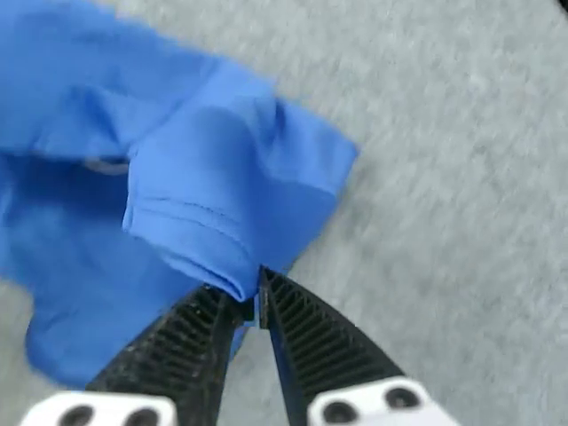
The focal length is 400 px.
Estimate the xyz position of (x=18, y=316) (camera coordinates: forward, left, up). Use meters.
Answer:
(0.269, 0.174, -0.073)

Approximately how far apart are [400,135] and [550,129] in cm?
13.2

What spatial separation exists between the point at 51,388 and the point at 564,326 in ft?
1.330

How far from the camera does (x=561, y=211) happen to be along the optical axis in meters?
0.337

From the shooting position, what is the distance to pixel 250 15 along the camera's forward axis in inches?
11.29

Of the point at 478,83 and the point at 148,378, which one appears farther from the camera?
the point at 478,83

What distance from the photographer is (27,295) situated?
0.269 meters

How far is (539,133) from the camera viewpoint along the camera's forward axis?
0.330 meters

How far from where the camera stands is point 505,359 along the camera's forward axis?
0.336 m

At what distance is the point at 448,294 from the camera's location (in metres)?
0.323

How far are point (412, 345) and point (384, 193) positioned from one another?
124mm

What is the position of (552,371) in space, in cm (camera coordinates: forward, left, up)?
(34.5, -23.5, -14.1)

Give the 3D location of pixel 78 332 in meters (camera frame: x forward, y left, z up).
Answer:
(0.230, 0.114, -0.071)

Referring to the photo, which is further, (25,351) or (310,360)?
(25,351)

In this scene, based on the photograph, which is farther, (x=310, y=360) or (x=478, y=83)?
(x=478, y=83)

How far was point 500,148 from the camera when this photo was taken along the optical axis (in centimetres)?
32.4

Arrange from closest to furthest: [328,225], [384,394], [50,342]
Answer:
1. [384,394]
2. [50,342]
3. [328,225]

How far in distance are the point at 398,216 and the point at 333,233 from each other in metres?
0.054

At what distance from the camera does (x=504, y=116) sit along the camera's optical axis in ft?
1.061

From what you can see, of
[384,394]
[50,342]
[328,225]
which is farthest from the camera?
[328,225]

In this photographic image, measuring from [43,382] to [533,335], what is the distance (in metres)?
0.379

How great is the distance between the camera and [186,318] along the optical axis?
10.3cm

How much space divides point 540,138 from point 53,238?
1.190 feet
